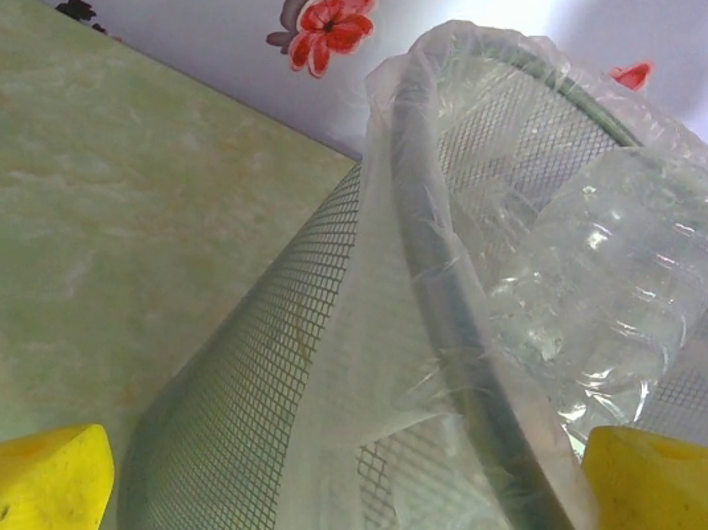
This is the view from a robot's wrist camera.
Checking: how far is the surface at column 118, row 138 from my camera right now? Answer in mm.
415mm.

If you stretched a string from the surface at column 273, row 200 straight to the surface at column 520, row 509, how long would it be? Answer in mm.
433mm.

The surface at column 90, row 288 or the surface at column 273, row 200: which one is nearer the camera?
The surface at column 90, row 288.

From the camera, how far is the surface at column 520, row 509? Answer in mm.
92mm.

Out of the surface at column 48, row 342 and the surface at column 122, row 216, which is closer in?
The surface at column 48, row 342.

